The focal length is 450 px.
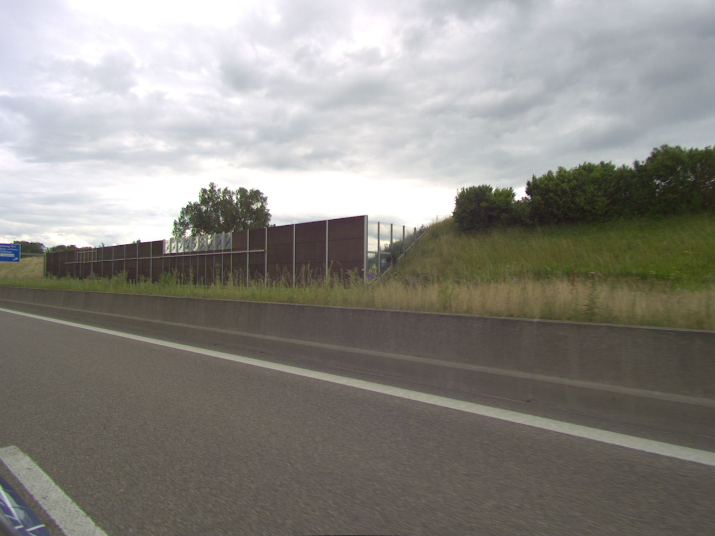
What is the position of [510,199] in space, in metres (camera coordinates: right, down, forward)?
(14.59, -6.37, 42.61)

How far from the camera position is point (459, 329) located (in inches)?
229

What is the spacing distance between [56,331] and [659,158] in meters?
38.9

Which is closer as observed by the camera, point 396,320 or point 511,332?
point 511,332

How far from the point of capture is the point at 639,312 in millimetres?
5344

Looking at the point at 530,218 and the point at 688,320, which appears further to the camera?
the point at 530,218

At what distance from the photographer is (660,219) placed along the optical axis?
34.0 meters

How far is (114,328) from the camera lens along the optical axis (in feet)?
39.8

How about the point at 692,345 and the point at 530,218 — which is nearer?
the point at 692,345

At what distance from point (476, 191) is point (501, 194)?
2.59 meters

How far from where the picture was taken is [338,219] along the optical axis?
41.8 meters

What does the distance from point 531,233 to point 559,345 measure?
37.9 meters

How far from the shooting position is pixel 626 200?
120 feet

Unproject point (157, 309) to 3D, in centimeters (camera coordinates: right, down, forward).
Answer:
(-502, 102, 1118)

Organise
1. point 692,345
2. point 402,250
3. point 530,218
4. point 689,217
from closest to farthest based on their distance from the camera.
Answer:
point 692,345, point 689,217, point 530,218, point 402,250

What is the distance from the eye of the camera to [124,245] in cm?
7589

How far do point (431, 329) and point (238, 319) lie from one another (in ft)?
14.5

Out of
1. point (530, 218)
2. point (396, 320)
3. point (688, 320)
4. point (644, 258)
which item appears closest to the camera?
point (688, 320)

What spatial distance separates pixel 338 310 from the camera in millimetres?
7173

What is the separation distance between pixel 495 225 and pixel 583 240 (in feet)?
30.4

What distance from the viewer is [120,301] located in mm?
12769

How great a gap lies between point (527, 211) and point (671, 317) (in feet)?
122

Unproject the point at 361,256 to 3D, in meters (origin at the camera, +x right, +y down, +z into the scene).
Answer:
(0.35, -0.98, 39.87)
